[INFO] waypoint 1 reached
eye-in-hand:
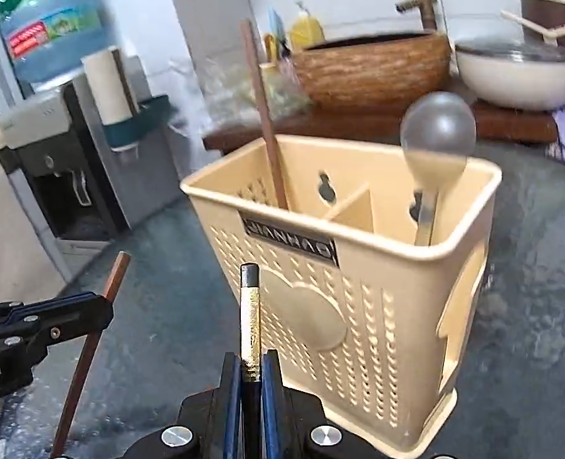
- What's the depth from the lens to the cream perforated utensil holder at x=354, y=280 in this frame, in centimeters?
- approximately 13.5 cm
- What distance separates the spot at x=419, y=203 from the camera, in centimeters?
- approximately 17.8 cm
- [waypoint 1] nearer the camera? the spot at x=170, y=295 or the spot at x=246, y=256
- the spot at x=246, y=256
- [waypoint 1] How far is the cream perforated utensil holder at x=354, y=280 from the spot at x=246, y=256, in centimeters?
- approximately 6.5 cm
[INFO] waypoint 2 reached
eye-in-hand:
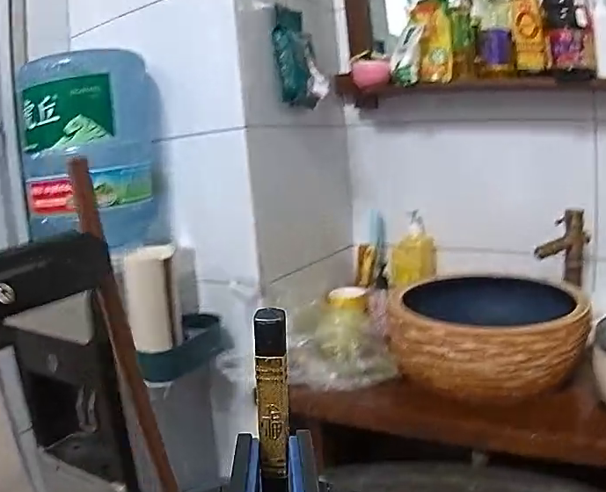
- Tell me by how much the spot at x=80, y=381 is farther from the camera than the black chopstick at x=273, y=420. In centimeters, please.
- approximately 80.5 cm
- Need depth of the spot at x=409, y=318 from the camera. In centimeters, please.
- approximately 87.8 cm
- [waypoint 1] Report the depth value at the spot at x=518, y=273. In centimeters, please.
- approximately 30.0 cm
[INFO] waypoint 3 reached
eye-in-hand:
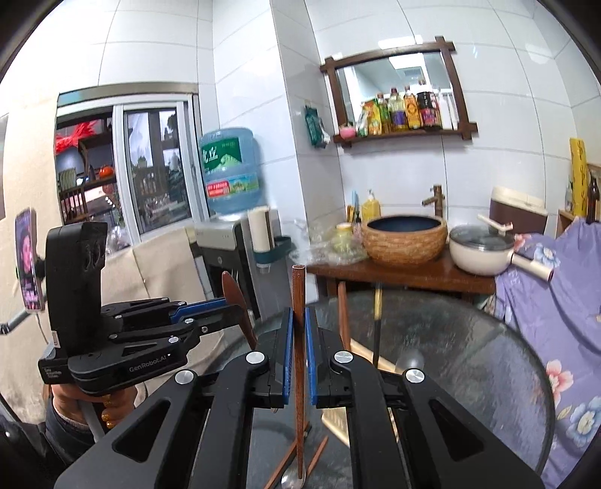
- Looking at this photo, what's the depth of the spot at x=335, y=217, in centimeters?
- approximately 122.6 cm
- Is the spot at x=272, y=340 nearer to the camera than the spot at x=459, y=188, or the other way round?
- the spot at x=272, y=340
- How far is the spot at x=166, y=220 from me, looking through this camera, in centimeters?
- approximately 101.3 cm
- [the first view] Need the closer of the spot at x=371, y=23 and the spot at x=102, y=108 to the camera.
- the spot at x=102, y=108
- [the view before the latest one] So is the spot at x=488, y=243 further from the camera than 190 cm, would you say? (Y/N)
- N
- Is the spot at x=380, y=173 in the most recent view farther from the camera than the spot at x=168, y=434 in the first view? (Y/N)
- Y
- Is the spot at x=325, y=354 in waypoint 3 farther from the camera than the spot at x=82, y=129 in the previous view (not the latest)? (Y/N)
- N
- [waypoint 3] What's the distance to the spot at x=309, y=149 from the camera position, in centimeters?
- approximately 99.4 cm
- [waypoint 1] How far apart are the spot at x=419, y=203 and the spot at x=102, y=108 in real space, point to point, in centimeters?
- approximately 78.3 cm
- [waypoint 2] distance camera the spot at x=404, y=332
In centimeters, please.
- approximately 89.1 cm
